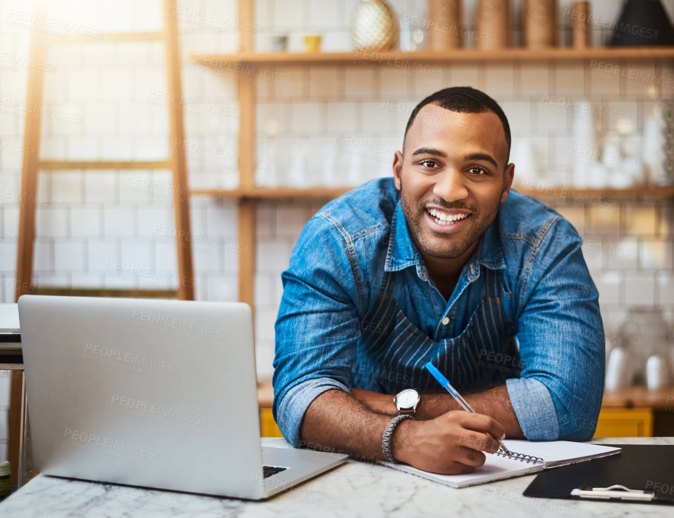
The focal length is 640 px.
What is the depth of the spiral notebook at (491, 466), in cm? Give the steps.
Edge pixels: (378, 461), (620, 449)
Real size: about 40.0 cm
Size in the image = sqrt((620 - 378)^2 + (461 - 449)^2) = 242 px
Depth = focal length * real size / size in the image = 640 * 40.0 / 242 = 105.8 cm
